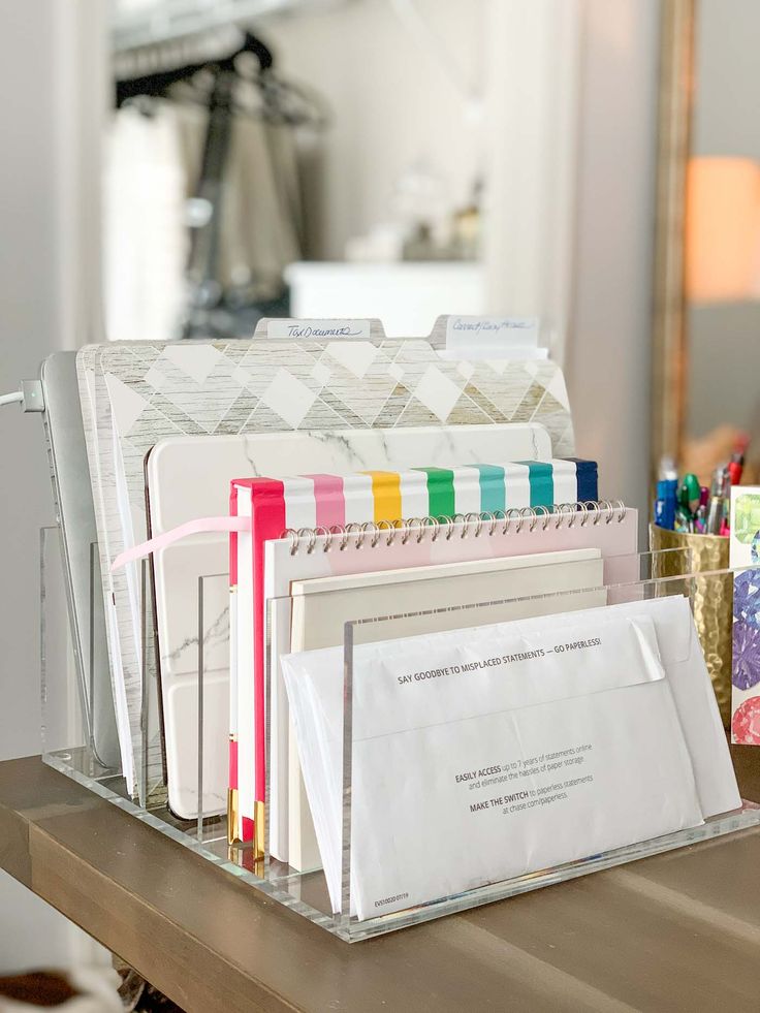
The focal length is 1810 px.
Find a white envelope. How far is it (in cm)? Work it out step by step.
Location: (506, 732)
Endpoints: (308, 791), (714, 704)
Span in pixels = sqrt((714 - 308)**2 + (791 - 704)**2) = 415 px
Real span ~ 21.3 cm
Depth = focal length * real span / span in pixels = 1810 * 21.3 / 415 = 92.9 cm
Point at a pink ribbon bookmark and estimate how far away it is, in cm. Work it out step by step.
Location: (179, 535)
Endpoints: (111, 564), (249, 517)
Span in pixels = sqrt((249 - 111)**2 + (564 - 517)**2) = 146 px
Real span ~ 7.8 cm
Depth = focal length * real span / span in pixels = 1810 * 7.8 / 146 = 96.7 cm
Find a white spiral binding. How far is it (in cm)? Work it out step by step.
Location: (455, 525)
Endpoints: (285, 537), (626, 509)
Span in pixels = sqrt((626 - 285)**2 + (537 - 509)**2) = 342 px
Real span ~ 19.1 cm
Depth = focal length * real span / span in pixels = 1810 * 19.1 / 342 = 101.1 cm
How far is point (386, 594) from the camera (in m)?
0.96
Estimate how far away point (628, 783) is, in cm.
97.1
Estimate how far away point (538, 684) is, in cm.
94.5
